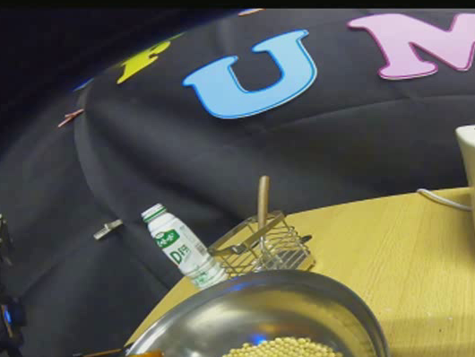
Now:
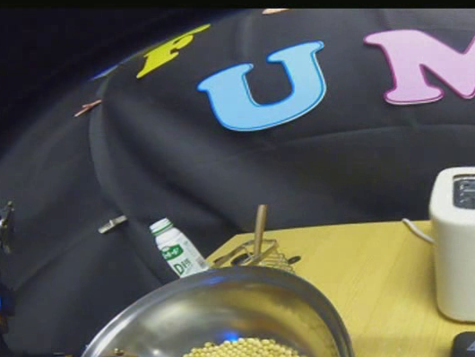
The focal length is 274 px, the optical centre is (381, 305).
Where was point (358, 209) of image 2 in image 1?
[367, 188]
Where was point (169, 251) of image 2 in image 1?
[164, 237]
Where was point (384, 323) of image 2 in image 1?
[422, 290]
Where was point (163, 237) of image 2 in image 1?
[156, 222]
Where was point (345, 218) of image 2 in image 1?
[353, 199]
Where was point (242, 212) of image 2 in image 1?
[243, 200]
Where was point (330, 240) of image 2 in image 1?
[341, 218]
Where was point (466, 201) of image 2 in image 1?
out of view
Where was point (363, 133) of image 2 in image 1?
[363, 108]
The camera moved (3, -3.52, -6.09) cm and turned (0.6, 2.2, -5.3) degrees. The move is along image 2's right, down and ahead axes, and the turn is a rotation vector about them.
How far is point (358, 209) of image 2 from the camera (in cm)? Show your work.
Match in image 1: (367, 188)
Lens distortion: too large to triangulate
Depth by eye ≈ 65.0 cm
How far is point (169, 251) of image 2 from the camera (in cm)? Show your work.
Match in image 1: (164, 237)
Lens distortion: too large to triangulate
Depth by eye ≈ 33.7 cm
